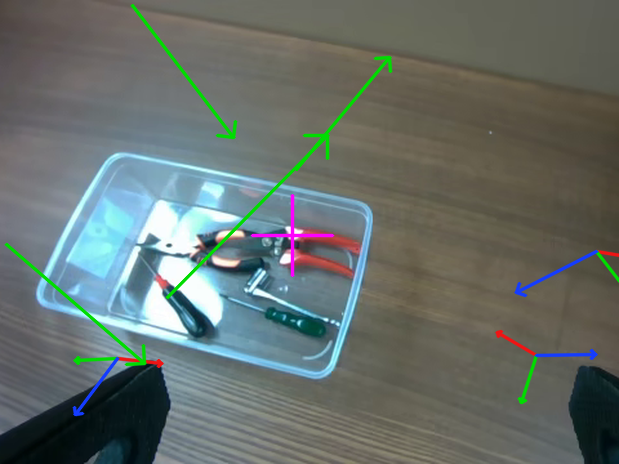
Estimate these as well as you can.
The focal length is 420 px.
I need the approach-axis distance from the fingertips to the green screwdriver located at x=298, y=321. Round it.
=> 13 inches from the fingertips.
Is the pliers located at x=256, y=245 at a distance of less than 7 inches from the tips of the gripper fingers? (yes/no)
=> No.
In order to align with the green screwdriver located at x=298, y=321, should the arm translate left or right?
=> It's left for the green screwdriver located at x=298, y=321.
